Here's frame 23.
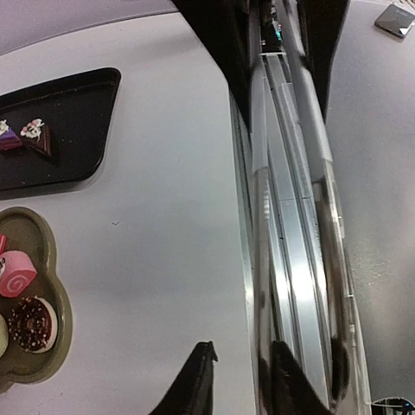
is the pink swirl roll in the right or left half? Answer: left
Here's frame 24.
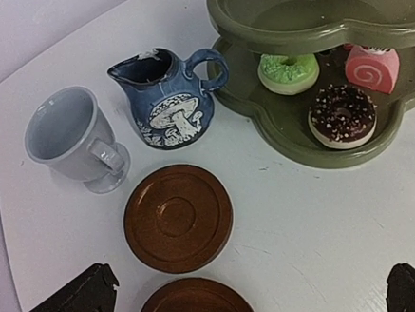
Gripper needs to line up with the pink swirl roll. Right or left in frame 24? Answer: right
